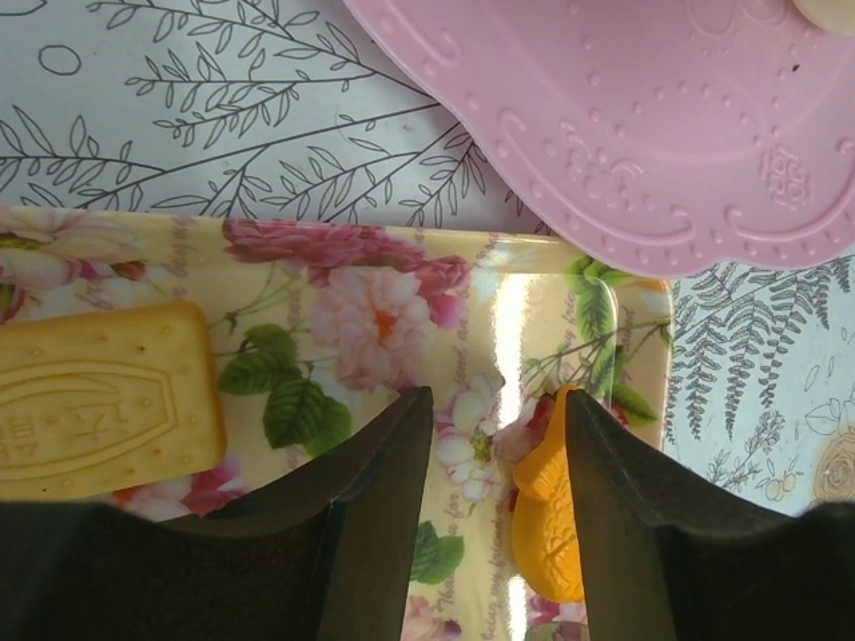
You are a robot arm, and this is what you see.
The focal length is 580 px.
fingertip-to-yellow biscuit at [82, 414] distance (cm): 8.9
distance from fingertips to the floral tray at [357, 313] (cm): 4.2
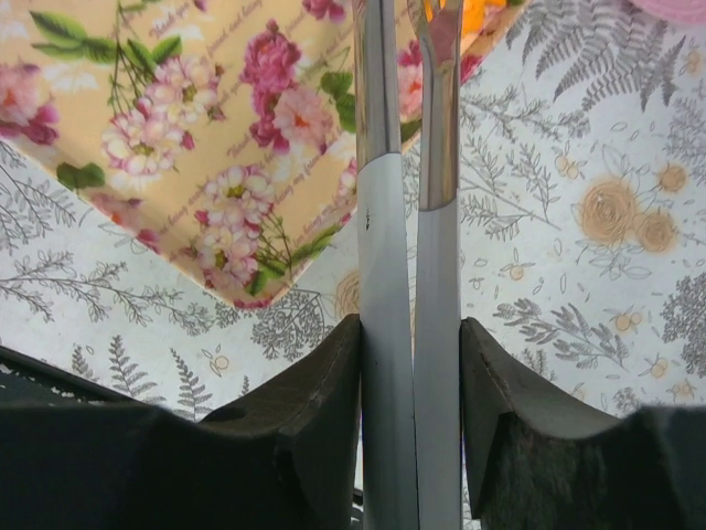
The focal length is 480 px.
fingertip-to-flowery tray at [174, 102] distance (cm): 19.5
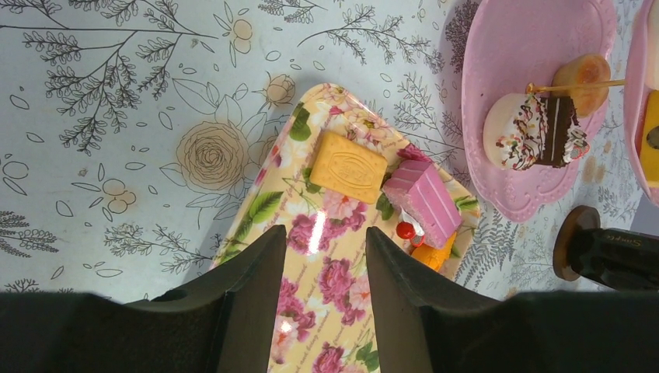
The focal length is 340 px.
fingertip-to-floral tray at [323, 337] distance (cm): 13.7
